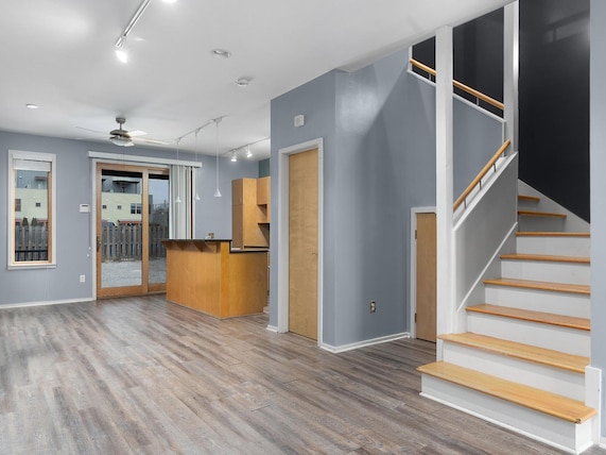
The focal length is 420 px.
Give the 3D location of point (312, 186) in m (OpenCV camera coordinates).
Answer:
(0.10, -0.45, 4.61)

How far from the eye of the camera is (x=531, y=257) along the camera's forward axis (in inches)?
142

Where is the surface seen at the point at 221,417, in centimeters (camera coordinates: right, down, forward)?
(-54, 125, 275)

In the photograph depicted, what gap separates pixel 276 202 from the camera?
5125mm

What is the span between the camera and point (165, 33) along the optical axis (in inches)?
135

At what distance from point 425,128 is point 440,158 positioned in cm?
153

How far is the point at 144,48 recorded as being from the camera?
3707mm

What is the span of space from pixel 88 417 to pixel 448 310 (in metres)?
2.69

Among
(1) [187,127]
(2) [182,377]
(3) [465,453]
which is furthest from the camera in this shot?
(1) [187,127]

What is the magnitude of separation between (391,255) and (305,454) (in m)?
2.70

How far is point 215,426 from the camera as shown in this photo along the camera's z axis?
8.57ft

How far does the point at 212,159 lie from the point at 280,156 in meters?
4.40

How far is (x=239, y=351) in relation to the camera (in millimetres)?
4220

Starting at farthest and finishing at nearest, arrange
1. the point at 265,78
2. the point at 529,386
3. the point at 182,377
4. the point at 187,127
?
the point at 187,127, the point at 265,78, the point at 182,377, the point at 529,386

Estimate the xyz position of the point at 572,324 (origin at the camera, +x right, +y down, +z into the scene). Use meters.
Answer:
(1.76, 0.63, 2.75)

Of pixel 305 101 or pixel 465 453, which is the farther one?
pixel 305 101

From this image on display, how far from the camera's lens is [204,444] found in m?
2.39

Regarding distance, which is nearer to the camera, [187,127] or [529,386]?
[529,386]

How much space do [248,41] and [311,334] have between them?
9.83 feet

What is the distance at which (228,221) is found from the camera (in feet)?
29.4

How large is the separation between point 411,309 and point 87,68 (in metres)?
4.26

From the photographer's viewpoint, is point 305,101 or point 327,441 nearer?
point 327,441

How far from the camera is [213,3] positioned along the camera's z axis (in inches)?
117
